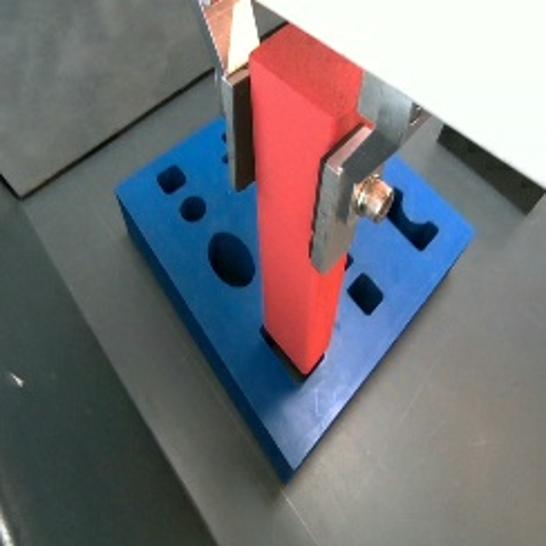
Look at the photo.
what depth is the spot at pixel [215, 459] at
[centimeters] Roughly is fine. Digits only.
26
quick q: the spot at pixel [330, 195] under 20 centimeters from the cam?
Yes
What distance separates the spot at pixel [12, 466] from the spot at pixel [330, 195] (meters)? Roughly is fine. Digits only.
0.14
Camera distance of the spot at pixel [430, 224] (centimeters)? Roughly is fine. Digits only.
32
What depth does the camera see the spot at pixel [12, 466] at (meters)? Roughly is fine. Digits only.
0.13
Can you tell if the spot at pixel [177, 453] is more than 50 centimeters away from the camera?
No
